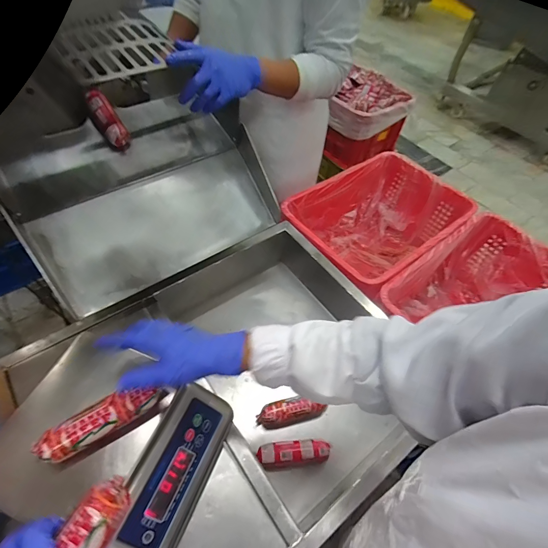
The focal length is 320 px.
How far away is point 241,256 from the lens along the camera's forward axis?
92.4 cm

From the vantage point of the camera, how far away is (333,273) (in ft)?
2.440

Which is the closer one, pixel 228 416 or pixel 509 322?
pixel 509 322

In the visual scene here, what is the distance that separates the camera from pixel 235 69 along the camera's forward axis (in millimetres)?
570

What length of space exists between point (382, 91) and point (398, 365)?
4.463 feet

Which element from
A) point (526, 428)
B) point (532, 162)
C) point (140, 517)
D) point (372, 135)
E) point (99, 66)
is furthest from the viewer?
point (532, 162)

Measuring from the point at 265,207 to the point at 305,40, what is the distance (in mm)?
357

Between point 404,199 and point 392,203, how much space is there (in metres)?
0.048

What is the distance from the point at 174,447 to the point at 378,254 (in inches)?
33.74

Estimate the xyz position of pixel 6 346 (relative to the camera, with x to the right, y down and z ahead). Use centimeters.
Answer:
(-105.1, 28.4, 125.5)

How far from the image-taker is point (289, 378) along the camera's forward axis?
1.203 feet

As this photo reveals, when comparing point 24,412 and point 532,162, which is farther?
point 532,162

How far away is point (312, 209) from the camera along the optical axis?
38.57 inches

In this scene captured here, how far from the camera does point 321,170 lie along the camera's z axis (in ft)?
4.800

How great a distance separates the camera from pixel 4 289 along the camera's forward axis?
136.3 centimetres

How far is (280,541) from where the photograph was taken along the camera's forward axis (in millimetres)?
460

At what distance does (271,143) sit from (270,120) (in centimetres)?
6.5

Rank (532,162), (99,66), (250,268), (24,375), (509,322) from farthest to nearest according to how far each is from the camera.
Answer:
1. (532,162)
2. (250,268)
3. (24,375)
4. (99,66)
5. (509,322)

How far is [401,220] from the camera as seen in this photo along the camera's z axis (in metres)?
1.116

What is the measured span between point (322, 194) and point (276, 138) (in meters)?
0.217

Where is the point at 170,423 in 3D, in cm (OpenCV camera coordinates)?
(-14.9, 21.5, 45.8)

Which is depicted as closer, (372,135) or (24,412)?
(24,412)

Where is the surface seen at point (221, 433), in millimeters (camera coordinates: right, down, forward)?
(-84, 255, 511)
